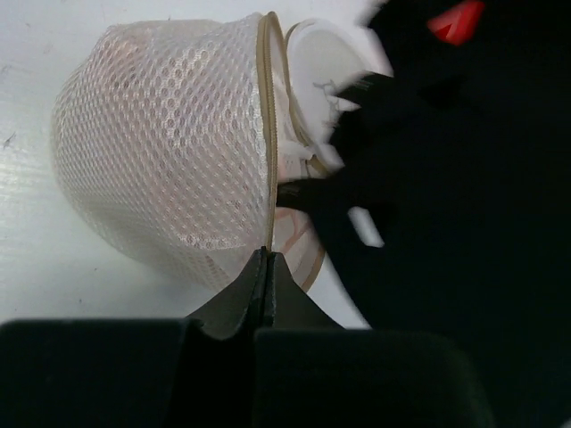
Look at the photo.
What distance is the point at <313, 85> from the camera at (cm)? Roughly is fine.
Looks like 34 centimeters.
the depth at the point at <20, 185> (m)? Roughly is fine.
Roughly 0.20 meters.
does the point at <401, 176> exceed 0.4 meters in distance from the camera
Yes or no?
no
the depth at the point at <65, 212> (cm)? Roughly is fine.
Estimated at 21 centimeters.
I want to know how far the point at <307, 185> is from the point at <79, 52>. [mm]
About 170 millimeters.
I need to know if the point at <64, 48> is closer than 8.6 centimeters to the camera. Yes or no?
no
